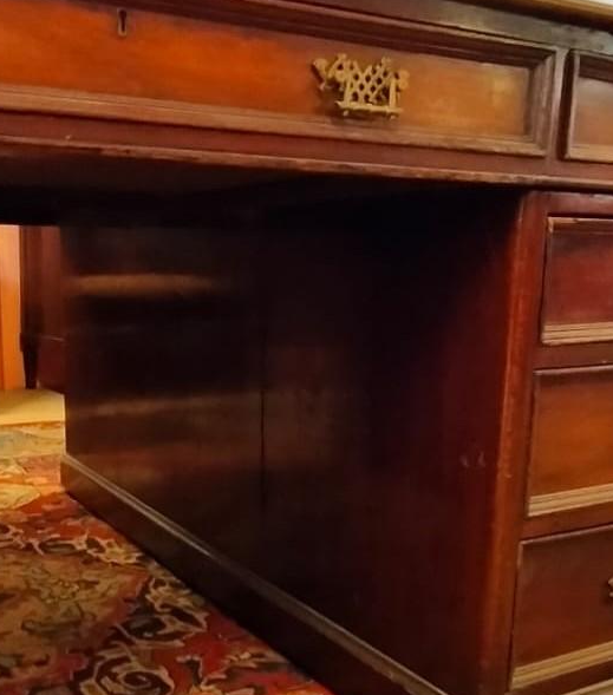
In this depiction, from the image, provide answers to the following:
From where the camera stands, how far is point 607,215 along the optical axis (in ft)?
3.36

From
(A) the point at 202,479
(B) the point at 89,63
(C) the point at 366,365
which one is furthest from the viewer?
(A) the point at 202,479

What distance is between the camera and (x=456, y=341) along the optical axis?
1.02 m

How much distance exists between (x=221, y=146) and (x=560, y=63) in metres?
0.42

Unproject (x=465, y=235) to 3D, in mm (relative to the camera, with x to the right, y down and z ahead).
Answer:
(175, -120, 1013)

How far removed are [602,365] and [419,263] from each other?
24 cm

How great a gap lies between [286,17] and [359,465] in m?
0.58

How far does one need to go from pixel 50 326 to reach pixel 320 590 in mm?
3010

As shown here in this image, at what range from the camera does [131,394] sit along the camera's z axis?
5.90ft

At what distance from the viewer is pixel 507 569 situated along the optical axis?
973mm

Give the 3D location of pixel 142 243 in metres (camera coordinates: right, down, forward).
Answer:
(-0.33, -0.20, 1.71)

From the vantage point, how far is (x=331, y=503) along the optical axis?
3.93 ft

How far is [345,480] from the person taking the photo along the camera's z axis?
3.84ft

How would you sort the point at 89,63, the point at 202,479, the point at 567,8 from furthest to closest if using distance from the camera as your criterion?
1. the point at 202,479
2. the point at 567,8
3. the point at 89,63

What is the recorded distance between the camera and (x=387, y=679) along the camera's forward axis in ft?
3.52

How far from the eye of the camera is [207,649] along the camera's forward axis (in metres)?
1.30

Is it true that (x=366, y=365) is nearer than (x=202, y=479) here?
Yes

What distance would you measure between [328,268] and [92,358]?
3.04ft

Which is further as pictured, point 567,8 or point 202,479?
point 202,479

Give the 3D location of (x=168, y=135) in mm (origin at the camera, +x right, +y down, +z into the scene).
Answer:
(-116, -171, 716)

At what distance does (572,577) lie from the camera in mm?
1040

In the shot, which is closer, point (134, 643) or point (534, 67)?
point (534, 67)

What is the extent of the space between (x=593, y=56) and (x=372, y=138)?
0.32 metres
